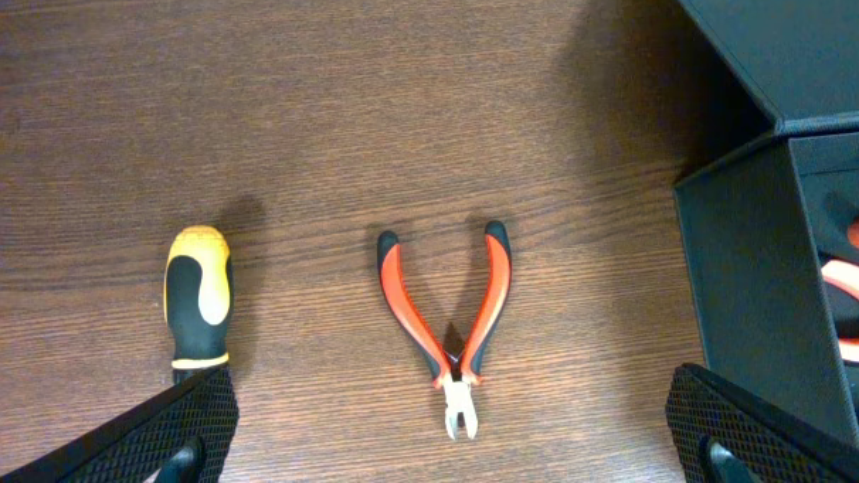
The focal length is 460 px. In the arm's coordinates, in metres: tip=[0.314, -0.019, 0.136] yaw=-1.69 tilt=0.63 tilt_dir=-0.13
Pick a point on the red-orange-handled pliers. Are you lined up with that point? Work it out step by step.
Red-orange-handled pliers: pixel (445, 364)
Where the gripper would land if lowered vertically: (450, 342)
Gap right in the image ≈ -0.003 m
Gap up in the image ≈ -0.010 m
Image right, in the arm's axes = (cos(yaw), sin(yaw)) = (cos(-1.69), sin(-1.69)) = (-0.119, -0.993)
Image up, in the arm's axes = (-sin(yaw), cos(yaw)) = (0.993, -0.119)
Move = gap right × image right + gap up × image up = -0.003 × (-0.119, -0.993) + (-0.010) × (0.993, -0.119) = (-0.010, 0.004) m
Goal = tip + move = (0.314, -0.019) + (-0.010, 0.004) = (0.304, -0.015) m
Distance to move = √((-0.010)² + 0.004²) = 0.011 m
Lined up (within 0.02 m)? 0.011 < 0.02, so yes
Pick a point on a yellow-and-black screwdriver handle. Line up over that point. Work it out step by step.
Yellow-and-black screwdriver handle: pixel (200, 272)
Where the gripper would land if lowered vertically: (450, 342)
Gap right in the image ≈ -0.116 m
Gap up in the image ≈ 0.031 m
Image right, in the arm's axes = (cos(yaw), sin(yaw)) = (cos(-1.69), sin(-1.69)) = (-0.119, -0.993)
Image up, in the arm's axes = (-sin(yaw), cos(yaw)) = (0.993, -0.119)
Move = gap right × image right + gap up × image up = -0.116 × (-0.119, -0.993) + 0.031 × (0.993, -0.119) = (0.045, 0.111) m
Goal = tip + move = (0.314, -0.019) + (0.045, 0.111) = (0.359, 0.092) m
Distance to move = √(0.045² + 0.111²) = 0.120 m
Lined up before moving (within 0.02 m)? 0.120 ≥ 0.02, so no
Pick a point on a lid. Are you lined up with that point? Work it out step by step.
Lid: pixel (804, 30)
Where the gripper would land if lowered vertically: (450, 342)
Gap right in the image ≈ 0.160 m
Gap up in the image ≈ 0.143 m
Image right, in the arm's axes = (cos(yaw), sin(yaw)) = (cos(-1.69), sin(-1.69)) = (-0.119, -0.993)
Image up, in the arm's axes = (-sin(yaw), cos(yaw)) = (0.993, -0.119)
Move = gap right × image right + gap up × image up = 0.160 × (-0.119, -0.993) + 0.143 × (0.993, -0.119) = (0.123, -0.176) m
Goal = tip + move = (0.314, -0.019) + (0.123, -0.176) = (0.437, -0.195) m
Distance to move = √(0.123² + (-0.176)²) = 0.215 m
Lined up (within 0.02 m)? 0.215 ≥ 0.02, so no
